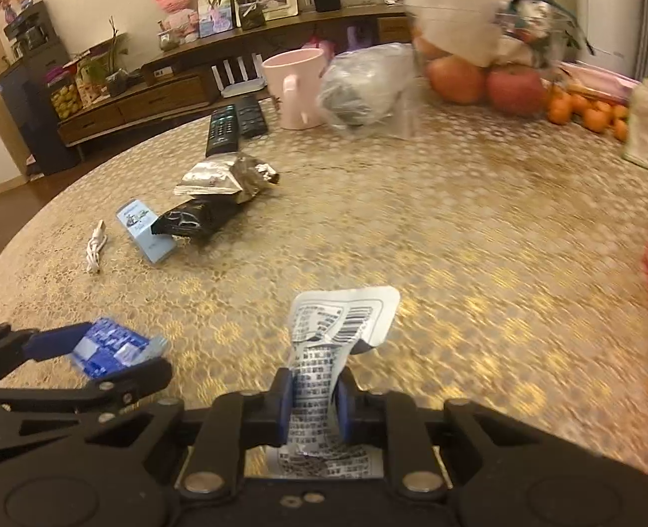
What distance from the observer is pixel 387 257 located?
276 mm

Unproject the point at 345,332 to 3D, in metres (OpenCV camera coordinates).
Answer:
(0.008, 0.026, 0.141)

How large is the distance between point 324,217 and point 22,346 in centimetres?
25.5

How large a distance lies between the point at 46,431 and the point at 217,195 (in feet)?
0.85

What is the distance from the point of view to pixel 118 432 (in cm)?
6.9

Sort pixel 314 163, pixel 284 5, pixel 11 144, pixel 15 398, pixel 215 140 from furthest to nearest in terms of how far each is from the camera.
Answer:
pixel 11 144, pixel 284 5, pixel 215 140, pixel 314 163, pixel 15 398

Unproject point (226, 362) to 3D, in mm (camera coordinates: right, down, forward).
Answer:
(-65, 65, 234)

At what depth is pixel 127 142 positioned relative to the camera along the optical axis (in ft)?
6.35

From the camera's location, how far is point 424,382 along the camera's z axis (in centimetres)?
20.0

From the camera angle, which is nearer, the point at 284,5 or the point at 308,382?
the point at 308,382

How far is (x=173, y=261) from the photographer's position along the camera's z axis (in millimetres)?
319

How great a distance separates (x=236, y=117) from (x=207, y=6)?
1.61 metres

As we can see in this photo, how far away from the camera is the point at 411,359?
0.21m

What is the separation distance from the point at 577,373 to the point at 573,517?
183 millimetres

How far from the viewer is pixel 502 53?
36.5 centimetres

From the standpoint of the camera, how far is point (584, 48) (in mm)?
1092

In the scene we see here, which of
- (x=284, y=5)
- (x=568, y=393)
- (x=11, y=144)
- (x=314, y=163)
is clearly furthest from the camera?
(x=11, y=144)

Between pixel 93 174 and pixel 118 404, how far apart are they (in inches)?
21.84

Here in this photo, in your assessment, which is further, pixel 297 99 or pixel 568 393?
pixel 297 99

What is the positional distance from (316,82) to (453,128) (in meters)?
0.17

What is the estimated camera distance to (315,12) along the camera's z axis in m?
1.49

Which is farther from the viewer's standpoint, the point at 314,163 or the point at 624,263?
the point at 314,163

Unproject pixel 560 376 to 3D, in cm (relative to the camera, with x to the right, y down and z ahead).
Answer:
(14.3, 6.5, 18.2)
